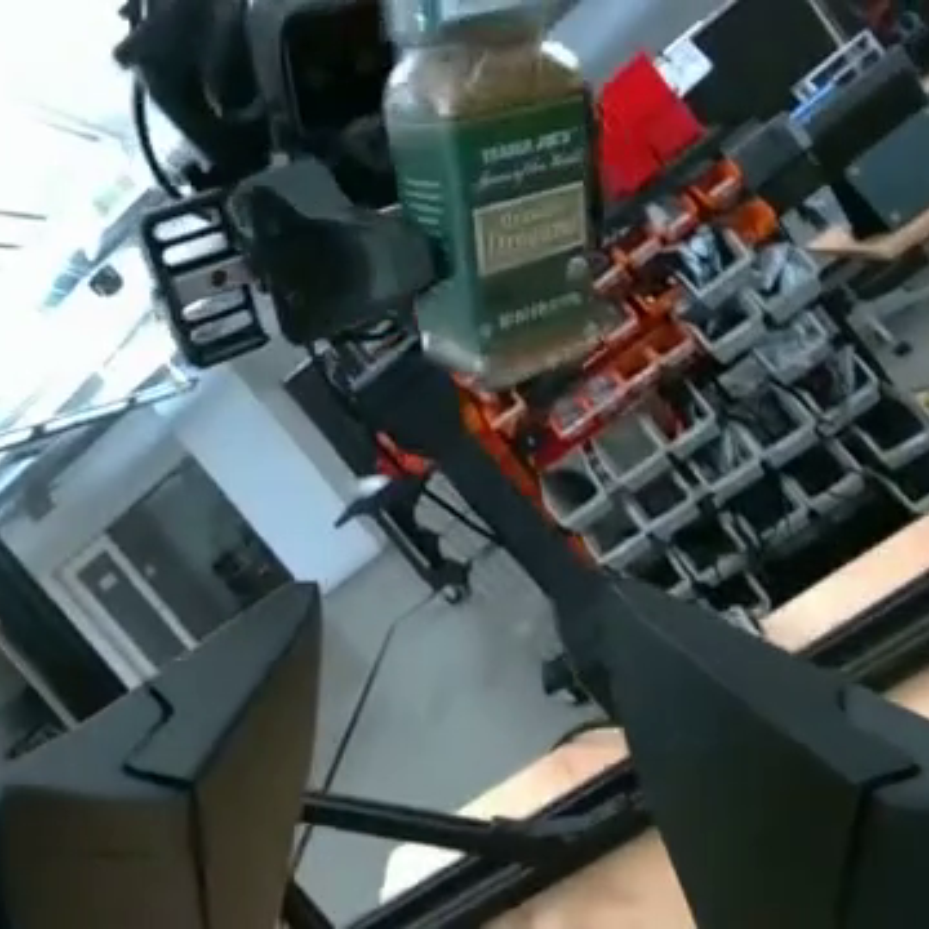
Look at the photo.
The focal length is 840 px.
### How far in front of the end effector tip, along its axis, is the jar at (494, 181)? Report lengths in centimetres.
14.1 cm

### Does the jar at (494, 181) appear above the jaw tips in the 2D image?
Yes

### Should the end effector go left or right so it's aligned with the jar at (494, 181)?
Right

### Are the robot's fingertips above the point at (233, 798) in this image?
Yes

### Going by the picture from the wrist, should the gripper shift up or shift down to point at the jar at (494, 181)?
Up

